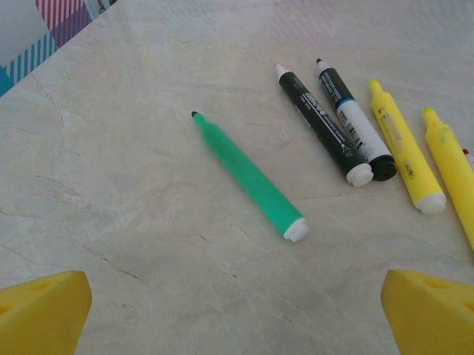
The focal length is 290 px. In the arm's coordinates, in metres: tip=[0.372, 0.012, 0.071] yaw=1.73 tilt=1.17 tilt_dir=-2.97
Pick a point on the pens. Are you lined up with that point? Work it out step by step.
Pens: at (248, 177)
Where the gripper would land, going straight down: (237, 331)
Error right in the image ≈ 0.008 m
Error up in the image ≈ 0.080 m
Image right, in the arm's axes = (cos(yaw), sin(yaw)) = (cos(1.73), sin(1.73)) = (-0.159, 0.987)
Image up, in the arm's axes = (-sin(yaw), cos(yaw)) = (-0.987, -0.159)
Move = error right × image right + error up × image up = 0.008 × (-0.159, 0.987) + 0.080 × (-0.987, -0.159) = (-0.080, -0.005) m
New position = tip + move = (0.372, 0.012) + (-0.080, -0.005) = (0.292, 0.007) m
Distance to move = √((-0.080)² + (-0.005)²) = 0.080 m
Lined up (within 0.02 m)? 0.080 ≥ 0.02, so no
